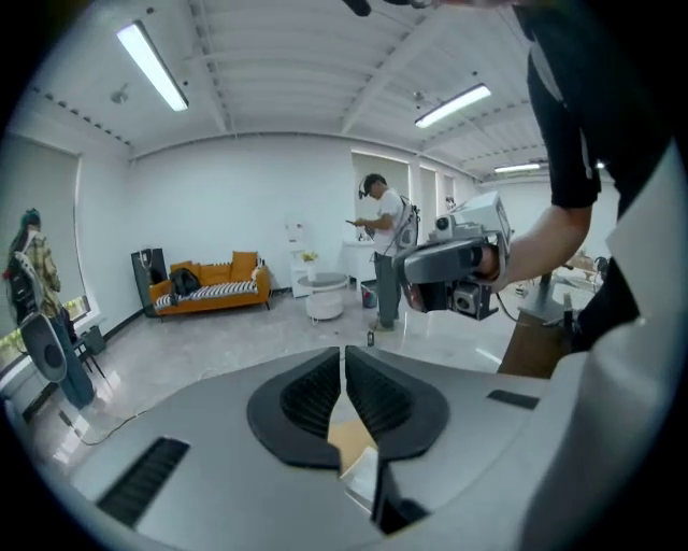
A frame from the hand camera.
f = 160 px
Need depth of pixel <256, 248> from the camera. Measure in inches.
Approx. 102.2 in.
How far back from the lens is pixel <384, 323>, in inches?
Approx. 64.8 in.
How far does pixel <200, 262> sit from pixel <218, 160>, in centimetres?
Approx. 177.7 cm.
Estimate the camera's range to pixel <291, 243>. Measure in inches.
Approx. 99.6 in.
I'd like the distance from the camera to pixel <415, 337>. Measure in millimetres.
Approx. 1474 mm.
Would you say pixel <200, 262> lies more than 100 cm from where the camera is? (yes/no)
Yes.
